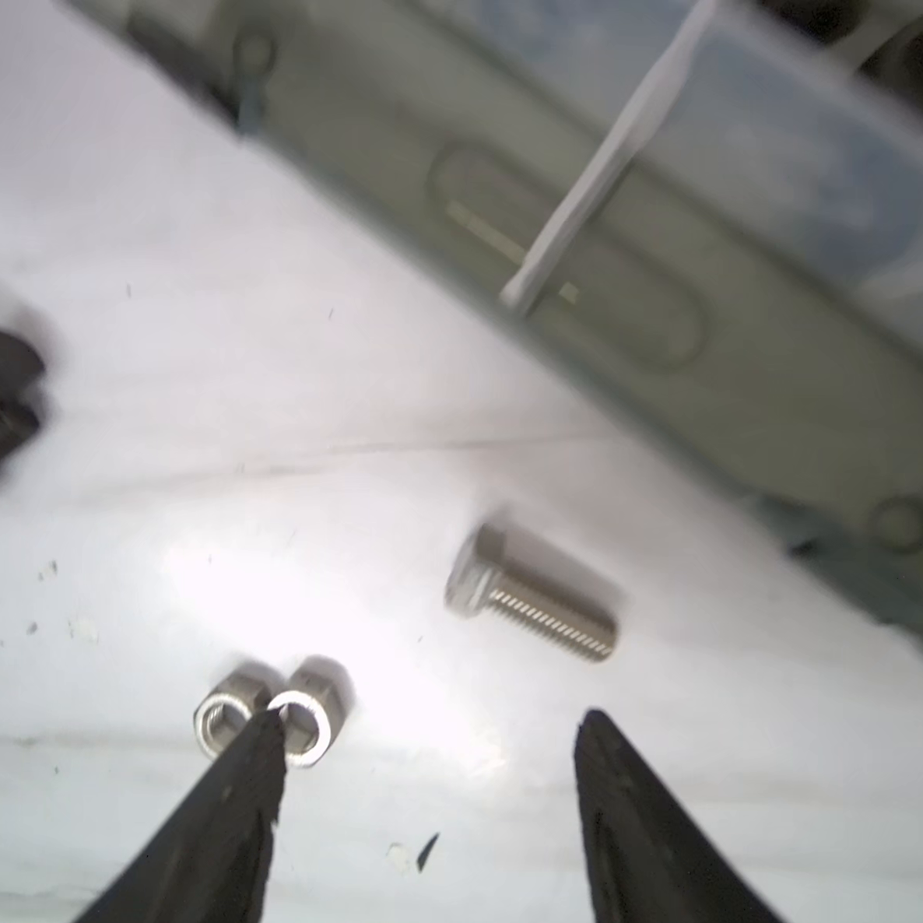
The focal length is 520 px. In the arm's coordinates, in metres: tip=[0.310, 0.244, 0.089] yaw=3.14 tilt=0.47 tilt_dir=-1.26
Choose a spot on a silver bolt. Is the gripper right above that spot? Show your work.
Silver bolt: pixel (488, 585)
Spot straight below the gripper: (470, 614)
Offset right in the image ≈ 0.007 m
Offset up in the image ≈ 0.014 m
Image right, in the arm's axes = (cos(yaw), sin(yaw)) = (cos(3.14), sin(3.14)) = (-1.000, 0.002)
Image up, in the arm's axes = (-sin(yaw), cos(yaw)) = (-0.002, -1.000)
Move = offset right · image right + offset up · image up = 0.007 · (-1.000, 0.002) + 0.014 · (-0.002, -1.000) = (-0.007, -0.014) m
Target = tip + move = (0.310, 0.244) + (-0.007, -0.014) = (0.303, 0.230) m
Length of the move = √((-0.007)² + (-0.014)²) = 0.016 m
Lined up (within 0.02 m)? 0.016 < 0.02, so yes
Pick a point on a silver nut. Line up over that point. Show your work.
Silver nut: pixel (239, 695)
Spot straight below the gripper: (470, 614)
Offset right in the image ≈ -0.080 m
Offset up in the image ≈ -0.029 m
Image right, in the arm's axes = (cos(yaw), sin(yaw)) = (cos(3.14), sin(3.14)) = (-1.000, 0.002)
Image up, in the arm's axes = (-sin(yaw), cos(yaw)) = (-0.002, -1.000)
Move = offset right · image right + offset up · image up = -0.080 · (-1.000, 0.002) + (-0.029) · (-0.002, -1.000) = (0.080, 0.029) m
Target = tip + move = (0.310, 0.244) + (0.080, 0.029) = (0.390, 0.273) m
Length of the move = √(0.080² + 0.029²) = 0.085 m
Lined up before the move (within 0.02 m)? 0.085 ≥ 0.02, so no
